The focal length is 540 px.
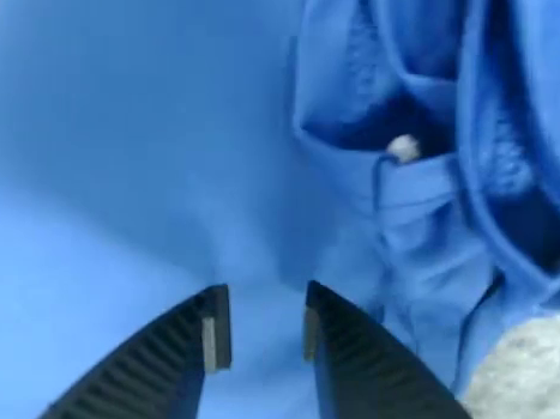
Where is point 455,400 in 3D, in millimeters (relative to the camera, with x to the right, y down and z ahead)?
(29, 32, 91)

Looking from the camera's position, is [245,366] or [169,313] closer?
[169,313]

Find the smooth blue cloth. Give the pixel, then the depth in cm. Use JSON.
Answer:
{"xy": [96, 161], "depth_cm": 12.0}

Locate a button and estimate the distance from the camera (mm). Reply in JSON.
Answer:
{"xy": [401, 150], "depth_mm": 117}

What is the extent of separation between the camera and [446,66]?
11.1cm

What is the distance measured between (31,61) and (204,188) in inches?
1.77

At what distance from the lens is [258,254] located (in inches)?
5.34

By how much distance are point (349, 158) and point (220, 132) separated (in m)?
0.03

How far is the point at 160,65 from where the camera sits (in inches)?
4.39

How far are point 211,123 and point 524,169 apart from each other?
0.221 feet

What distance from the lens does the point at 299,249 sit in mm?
136

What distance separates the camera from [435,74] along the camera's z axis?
112mm

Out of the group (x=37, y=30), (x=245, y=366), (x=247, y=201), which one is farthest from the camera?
(x=245, y=366)

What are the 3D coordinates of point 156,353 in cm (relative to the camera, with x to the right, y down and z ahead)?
(-2.4, 2.8, 10.5)

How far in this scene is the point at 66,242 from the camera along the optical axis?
0.425ft

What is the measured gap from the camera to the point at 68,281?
135 mm

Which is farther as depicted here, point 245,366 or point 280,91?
point 245,366

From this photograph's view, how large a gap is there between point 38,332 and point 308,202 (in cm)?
7.9

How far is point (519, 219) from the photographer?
12.1 cm
